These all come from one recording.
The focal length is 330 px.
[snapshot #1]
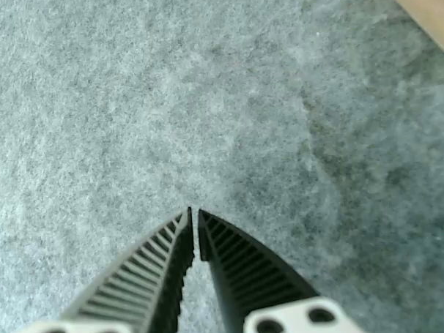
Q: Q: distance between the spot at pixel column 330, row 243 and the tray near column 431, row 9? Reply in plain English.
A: The distance of the spot at pixel column 330, row 243 from the tray near column 431, row 9 is about 9.7 cm.
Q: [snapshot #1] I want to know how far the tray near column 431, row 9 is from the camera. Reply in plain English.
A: From the lens, the tray near column 431, row 9 is about 12.5 cm away.
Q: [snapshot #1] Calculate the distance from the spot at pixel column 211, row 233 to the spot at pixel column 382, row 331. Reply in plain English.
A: distance from the spot at pixel column 211, row 233 to the spot at pixel column 382, row 331 is roughly 7.9 cm
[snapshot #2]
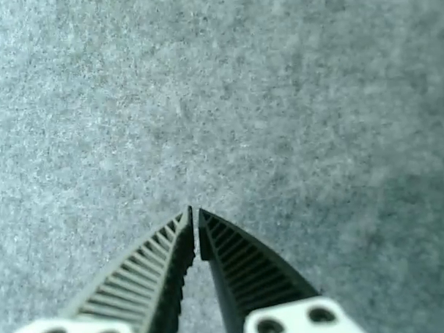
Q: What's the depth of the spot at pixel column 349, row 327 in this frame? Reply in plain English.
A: The depth of the spot at pixel column 349, row 327 is 7.1 cm.
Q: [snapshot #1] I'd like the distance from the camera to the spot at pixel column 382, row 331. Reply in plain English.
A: Seen from the camera, the spot at pixel column 382, row 331 lies at a depth of 13.0 cm.
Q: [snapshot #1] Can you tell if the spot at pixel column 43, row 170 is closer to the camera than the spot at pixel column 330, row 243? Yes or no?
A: no
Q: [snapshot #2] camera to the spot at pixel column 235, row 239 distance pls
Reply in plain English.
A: The depth of the spot at pixel column 235, row 239 is 10.8 cm.
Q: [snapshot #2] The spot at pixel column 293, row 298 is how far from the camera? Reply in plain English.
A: The camera is separated from the spot at pixel column 293, row 298 by 8.4 cm.
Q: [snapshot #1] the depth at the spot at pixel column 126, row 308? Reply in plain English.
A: The range from the camera to the spot at pixel column 126, row 308 is 8.3 cm.
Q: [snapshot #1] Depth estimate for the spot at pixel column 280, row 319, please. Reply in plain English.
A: The spot at pixel column 280, row 319 sits 7.2 cm from the camera.
